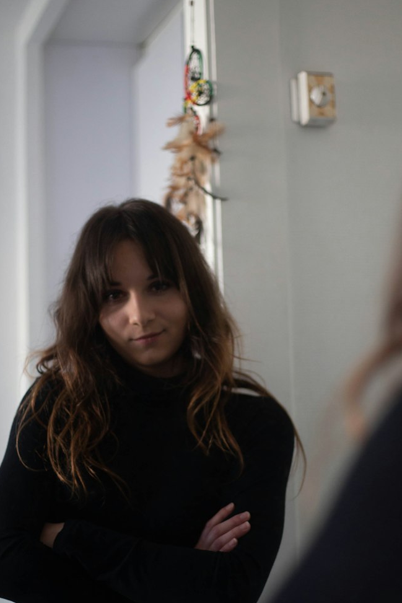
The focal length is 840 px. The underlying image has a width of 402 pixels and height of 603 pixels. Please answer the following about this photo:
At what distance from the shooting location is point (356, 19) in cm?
188

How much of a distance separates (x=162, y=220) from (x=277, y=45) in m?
0.50

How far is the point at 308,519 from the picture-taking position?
173 centimetres

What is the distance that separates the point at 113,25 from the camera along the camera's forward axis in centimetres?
320

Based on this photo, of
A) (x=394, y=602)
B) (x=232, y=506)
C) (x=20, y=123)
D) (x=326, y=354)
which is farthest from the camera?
(x=20, y=123)

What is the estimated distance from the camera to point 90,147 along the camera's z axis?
326 cm

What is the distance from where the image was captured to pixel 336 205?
6.06 feet

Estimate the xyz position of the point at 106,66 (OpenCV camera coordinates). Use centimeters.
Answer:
(-37, -91, 333)

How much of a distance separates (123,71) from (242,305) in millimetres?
1872

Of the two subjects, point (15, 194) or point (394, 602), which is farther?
point (15, 194)

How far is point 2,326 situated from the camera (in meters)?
2.80

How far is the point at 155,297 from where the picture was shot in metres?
1.58

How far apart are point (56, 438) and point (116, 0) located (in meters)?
1.99

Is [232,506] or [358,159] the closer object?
[232,506]

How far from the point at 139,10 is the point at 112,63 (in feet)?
1.01

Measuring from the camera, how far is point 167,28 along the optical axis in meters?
2.99

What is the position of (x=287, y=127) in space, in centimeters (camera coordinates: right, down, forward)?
(18, -37, 182)

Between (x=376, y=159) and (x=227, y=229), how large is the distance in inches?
15.5

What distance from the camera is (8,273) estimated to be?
2852 millimetres

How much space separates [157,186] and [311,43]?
4.31ft

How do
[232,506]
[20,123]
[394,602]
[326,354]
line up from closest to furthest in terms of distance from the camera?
[394,602] < [232,506] < [326,354] < [20,123]

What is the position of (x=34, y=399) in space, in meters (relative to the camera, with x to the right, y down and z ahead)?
(-0.30, 0.18, 1.53)
